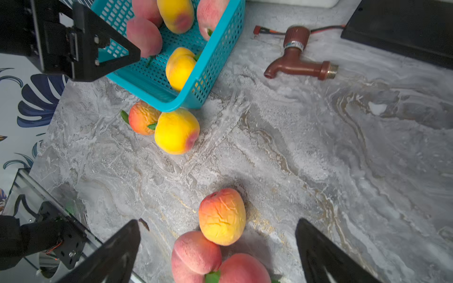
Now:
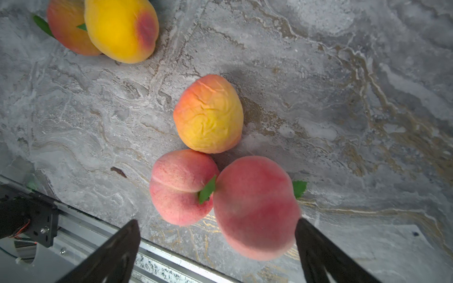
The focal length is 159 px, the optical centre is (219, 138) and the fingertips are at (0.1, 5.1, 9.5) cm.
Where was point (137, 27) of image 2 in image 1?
[186, 141]
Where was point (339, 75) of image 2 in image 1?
[315, 210]
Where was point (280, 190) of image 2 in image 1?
out of view
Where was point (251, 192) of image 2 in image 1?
out of view
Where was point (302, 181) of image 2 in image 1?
[280, 281]
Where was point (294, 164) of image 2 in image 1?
[277, 264]
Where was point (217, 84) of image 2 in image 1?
[231, 203]
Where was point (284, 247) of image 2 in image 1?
out of view
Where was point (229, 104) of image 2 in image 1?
[236, 220]
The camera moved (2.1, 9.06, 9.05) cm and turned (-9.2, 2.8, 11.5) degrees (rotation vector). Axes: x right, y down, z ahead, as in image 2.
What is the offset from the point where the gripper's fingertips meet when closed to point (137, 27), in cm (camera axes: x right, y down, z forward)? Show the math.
In image 1: (186, 141)
Lens distortion: small, but non-square pixels can throw off triangulation
Depth by eye ≈ 18.0 cm
Right of the camera ≈ -9.3 cm
Down from the camera ≈ -11.7 cm
From the fingertips = (right, down, depth) - fingertips = (-9.3, -11.7, 18.0) - (0.1, 5.1, 9.5) = (-9.4, -16.8, 8.5) cm
Is that point where the fingertips would close? no
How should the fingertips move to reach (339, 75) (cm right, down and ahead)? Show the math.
In image 1: (315, 210)
Lens distortion: small, but non-square pixels can throw off triangulation
Depth by eye ≈ 16.1 cm
Right of the camera ≈ 12.3 cm
Down from the camera ≈ -6.0 cm
From the fingertips = (right, down, depth) - fingertips = (12.3, -6.0, 16.1) - (0.1, 5.1, 9.5) = (12.2, -11.1, 6.6) cm
Is that point where the fingertips would close? no
